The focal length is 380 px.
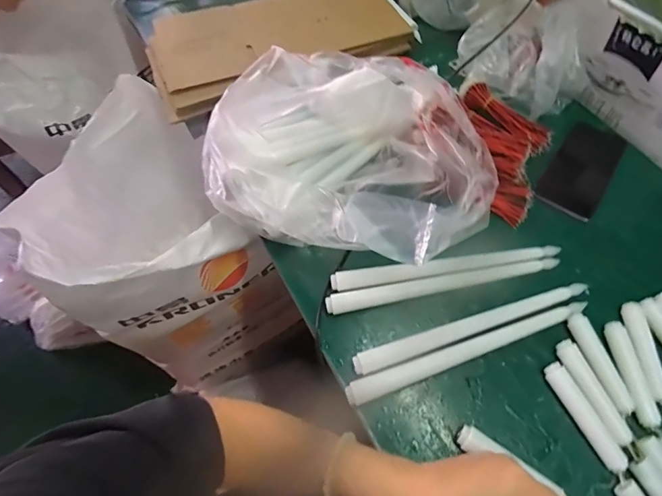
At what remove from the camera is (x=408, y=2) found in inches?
24.84

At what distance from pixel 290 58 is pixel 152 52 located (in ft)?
0.977

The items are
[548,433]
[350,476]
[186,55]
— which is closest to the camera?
[350,476]

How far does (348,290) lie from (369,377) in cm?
8.9

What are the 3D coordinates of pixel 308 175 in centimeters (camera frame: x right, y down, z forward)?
(-2.4, -8.9, 46.7)

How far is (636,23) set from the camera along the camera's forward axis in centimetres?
38.5

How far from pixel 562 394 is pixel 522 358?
1.73 inches

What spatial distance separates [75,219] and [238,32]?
383 mm

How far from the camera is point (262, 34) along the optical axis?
2.126 ft

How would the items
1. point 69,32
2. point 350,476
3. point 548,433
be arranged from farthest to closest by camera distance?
point 69,32
point 548,433
point 350,476

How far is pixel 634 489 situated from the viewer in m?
0.303

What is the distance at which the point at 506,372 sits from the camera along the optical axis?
363 millimetres

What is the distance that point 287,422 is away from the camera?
36.9cm

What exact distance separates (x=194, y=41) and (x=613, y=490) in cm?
77.8

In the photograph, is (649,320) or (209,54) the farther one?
(209,54)

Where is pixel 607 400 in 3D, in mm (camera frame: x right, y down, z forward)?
(250, 137, 333)

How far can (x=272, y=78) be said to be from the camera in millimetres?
469

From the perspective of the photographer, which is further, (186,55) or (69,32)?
(69,32)

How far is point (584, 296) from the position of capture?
1.268ft

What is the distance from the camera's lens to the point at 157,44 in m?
0.620

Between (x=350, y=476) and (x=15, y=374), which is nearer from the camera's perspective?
(x=350, y=476)

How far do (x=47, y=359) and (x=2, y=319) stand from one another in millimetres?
222

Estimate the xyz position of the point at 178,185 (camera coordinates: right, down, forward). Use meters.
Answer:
(-0.289, -0.124, 0.774)
